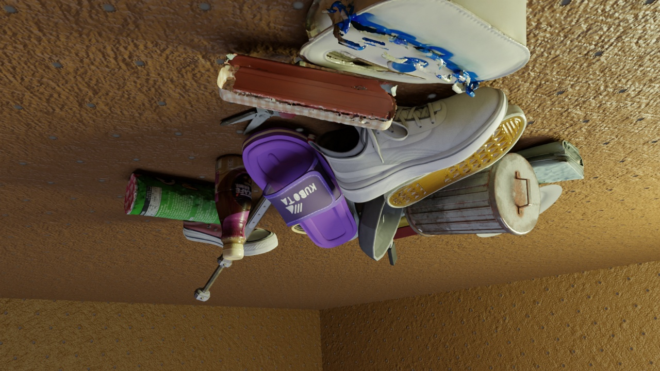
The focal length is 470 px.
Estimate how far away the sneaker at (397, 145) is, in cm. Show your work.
Edge pixels: (332, 172), (507, 108)
Physical span parallel to the image plane ≈ 24.8 cm
Span in pixels = √((507 - 332)² + (172 - 108)²) = 186 px
Depth = focal length × physical span / span in pixels = 470 × 24.8 / 186 = 62.7 cm
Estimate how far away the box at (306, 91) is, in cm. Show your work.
Edge pixels: (218, 76), (396, 109)
Physical span parallel to the image plane ≈ 18.9 cm
Span in pixels = √((396 - 218)² + (109 - 76)²) = 181 px
Depth = focal length × physical span / span in pixels = 470 × 18.9 / 181 = 49.1 cm
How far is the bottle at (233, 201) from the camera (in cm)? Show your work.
Edge pixels: (233, 154), (233, 260)
Physical span parallel to the image plane ≈ 17.3 cm
Span in pixels = 260 - 154 = 106 px
Depth = focal length × physical span / span in pixels = 470 × 17.3 / 106 = 76.7 cm
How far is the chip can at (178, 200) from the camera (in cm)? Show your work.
Edge pixels: (125, 191), (215, 202)
Physical span parallel to the image plane ≈ 16.6 cm
Span in pixels = √((215 - 125)² + (202 - 191)²) = 91 px
Depth = focal length × physical span / span in pixels = 470 × 16.6 / 91 = 85.7 cm
